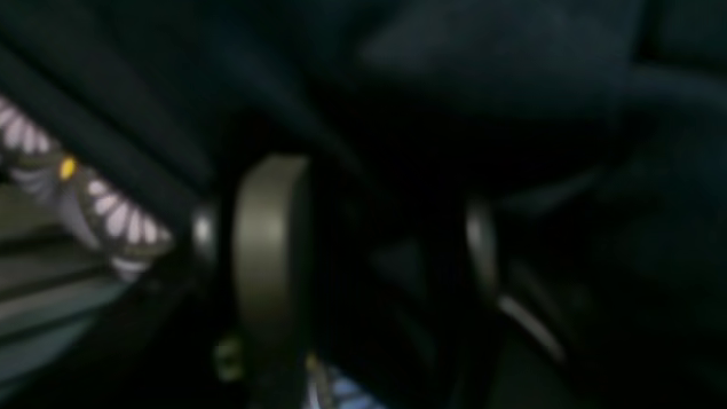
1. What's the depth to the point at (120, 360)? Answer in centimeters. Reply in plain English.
Maybe 6.7 cm.
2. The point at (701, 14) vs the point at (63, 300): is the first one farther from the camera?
no
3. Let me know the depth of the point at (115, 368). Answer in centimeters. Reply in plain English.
Estimated at 6.6 cm.
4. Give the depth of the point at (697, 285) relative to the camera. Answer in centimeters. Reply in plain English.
About 9.8 cm.
